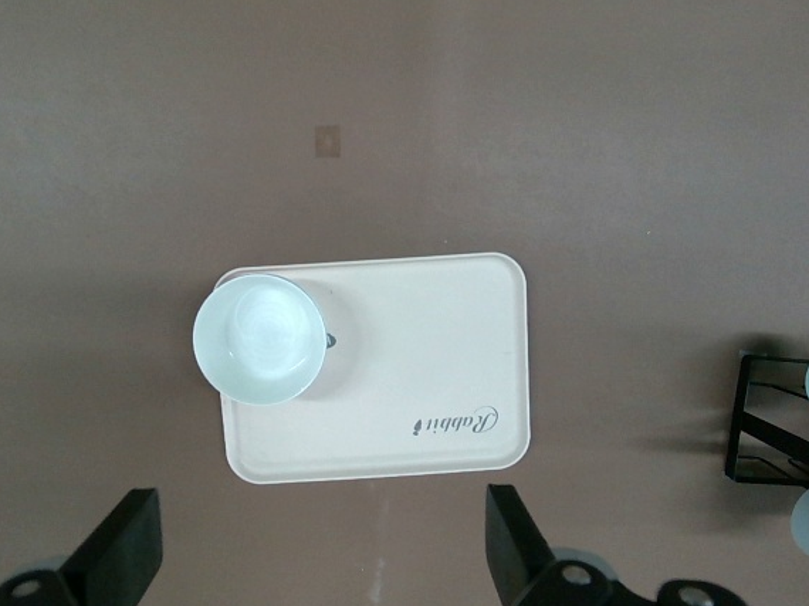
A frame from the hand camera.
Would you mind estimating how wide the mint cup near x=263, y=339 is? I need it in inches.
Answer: The mint cup near x=263, y=339: about 4.7 inches.
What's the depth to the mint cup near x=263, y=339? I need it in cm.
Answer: It's about 53.0 centimeters away.
